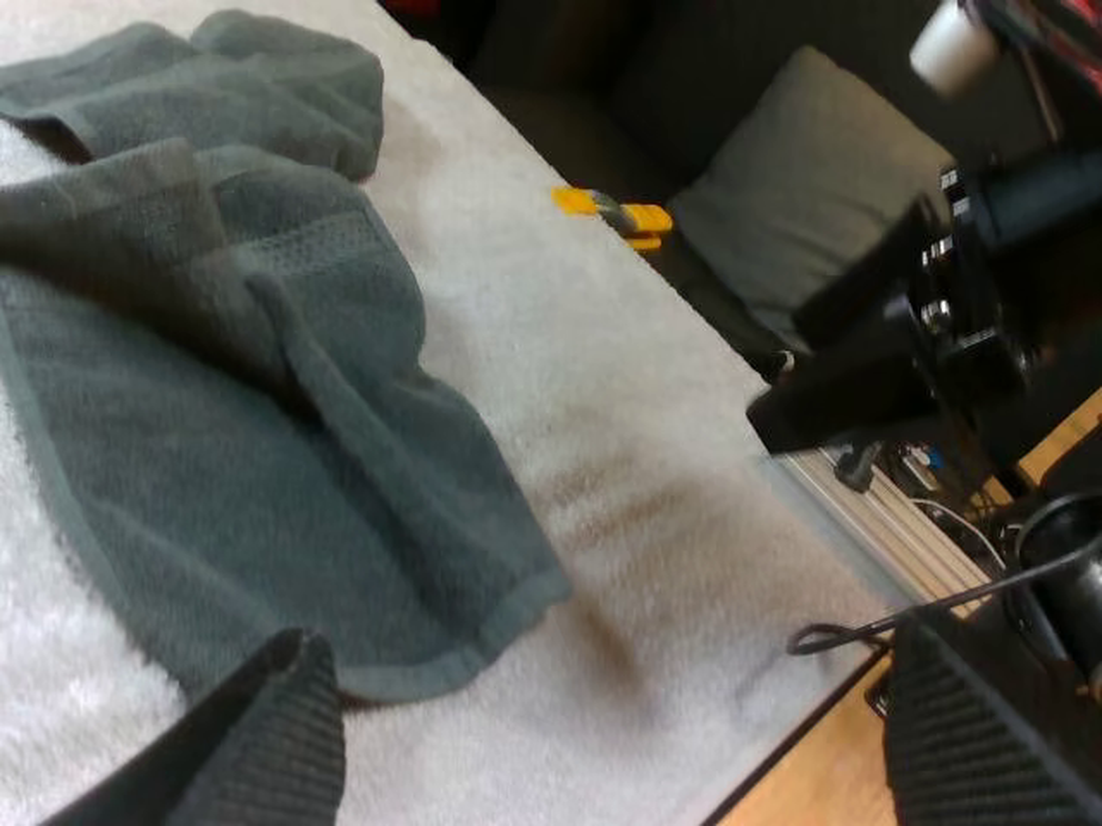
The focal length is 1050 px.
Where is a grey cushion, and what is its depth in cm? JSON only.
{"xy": [810, 157], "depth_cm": 126.4}
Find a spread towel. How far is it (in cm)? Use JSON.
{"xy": [224, 449], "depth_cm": 41.6}
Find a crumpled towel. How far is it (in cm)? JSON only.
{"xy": [224, 67], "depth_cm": 57.5}
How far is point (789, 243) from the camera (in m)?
1.27
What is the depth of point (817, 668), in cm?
47.3
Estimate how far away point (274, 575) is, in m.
0.38
